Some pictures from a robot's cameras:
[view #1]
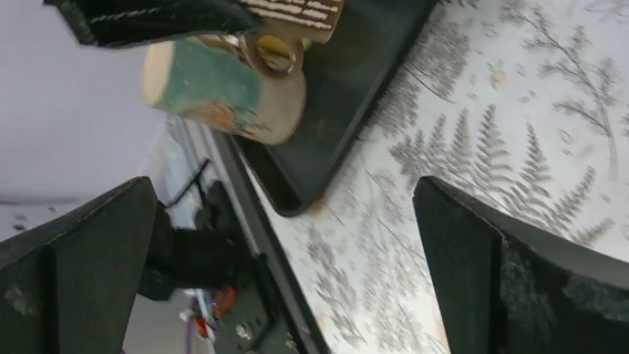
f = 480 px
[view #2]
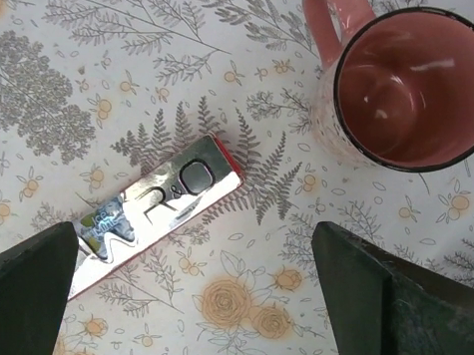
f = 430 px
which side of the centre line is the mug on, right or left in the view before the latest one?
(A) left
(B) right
(A)
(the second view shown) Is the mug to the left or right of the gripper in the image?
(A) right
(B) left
(A)
